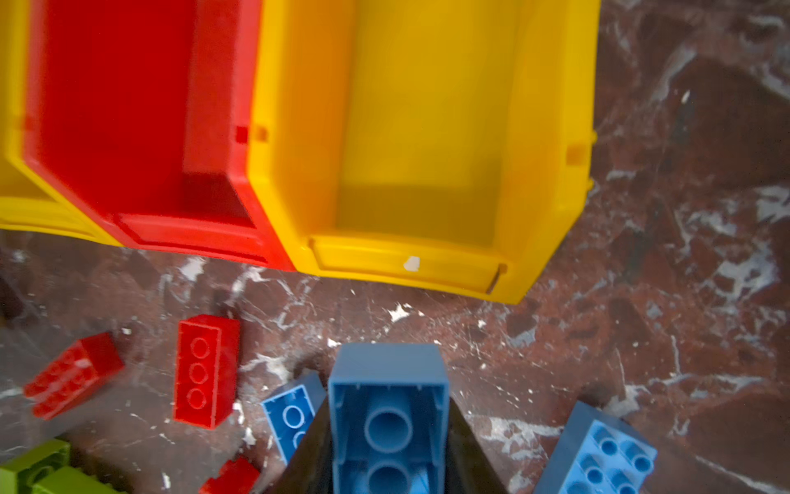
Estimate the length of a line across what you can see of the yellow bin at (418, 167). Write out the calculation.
True size ≈ 12.1 cm
Edge pixels: (251, 140), (590, 152)
Size in pixels = √((590 − 251)² + (152 − 140)²) = 339 px
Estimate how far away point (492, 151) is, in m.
0.166
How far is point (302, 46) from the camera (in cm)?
11.8
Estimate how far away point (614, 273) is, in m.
0.159
